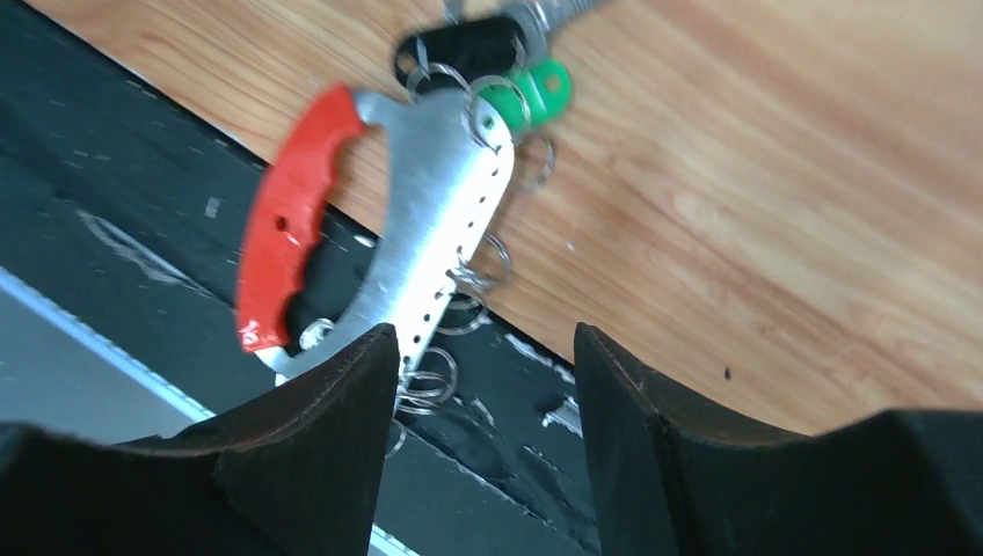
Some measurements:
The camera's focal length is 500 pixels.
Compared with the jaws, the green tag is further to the right in the image.
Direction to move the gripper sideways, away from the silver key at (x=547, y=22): left.
